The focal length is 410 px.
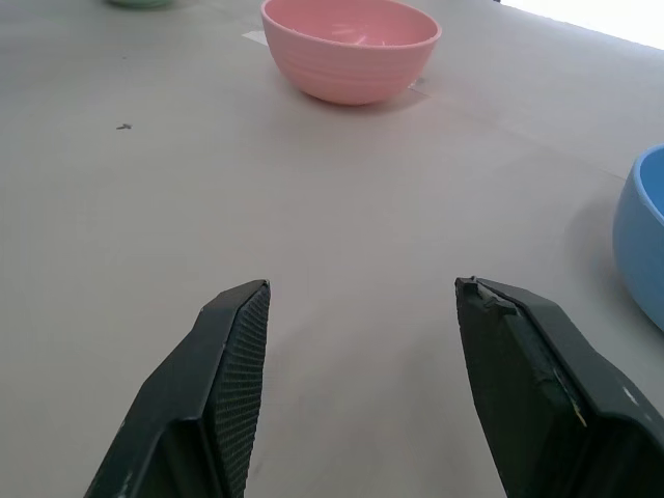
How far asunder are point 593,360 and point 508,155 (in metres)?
0.270

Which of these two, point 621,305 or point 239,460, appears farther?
point 621,305

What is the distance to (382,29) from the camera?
34.7 cm

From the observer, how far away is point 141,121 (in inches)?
10.77

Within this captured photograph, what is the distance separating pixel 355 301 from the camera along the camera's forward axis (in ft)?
0.553

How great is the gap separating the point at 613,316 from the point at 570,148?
17.5cm

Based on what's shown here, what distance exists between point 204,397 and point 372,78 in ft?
0.867

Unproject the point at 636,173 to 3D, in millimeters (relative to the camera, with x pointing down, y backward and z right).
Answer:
(-35, -187, 144)

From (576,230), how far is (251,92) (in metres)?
0.249

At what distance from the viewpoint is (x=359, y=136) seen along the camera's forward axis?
0.961 ft

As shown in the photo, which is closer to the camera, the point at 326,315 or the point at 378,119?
the point at 326,315

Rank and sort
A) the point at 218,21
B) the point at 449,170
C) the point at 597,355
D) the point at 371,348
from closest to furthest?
1. the point at 597,355
2. the point at 371,348
3. the point at 449,170
4. the point at 218,21

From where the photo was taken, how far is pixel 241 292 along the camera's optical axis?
0.290 feet

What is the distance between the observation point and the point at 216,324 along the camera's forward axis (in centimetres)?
7.3

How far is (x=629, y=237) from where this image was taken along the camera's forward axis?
0.604ft

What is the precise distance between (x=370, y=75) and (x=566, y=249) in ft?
0.541

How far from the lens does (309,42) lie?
0.845 ft

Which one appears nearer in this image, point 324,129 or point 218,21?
point 324,129

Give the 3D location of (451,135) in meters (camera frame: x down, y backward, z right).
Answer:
(-0.087, -0.311, 0.096)

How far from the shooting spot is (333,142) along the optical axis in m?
0.283

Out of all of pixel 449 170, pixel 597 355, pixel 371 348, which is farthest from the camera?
pixel 449 170

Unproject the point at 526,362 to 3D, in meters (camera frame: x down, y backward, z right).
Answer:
(0.018, -0.065, 0.032)
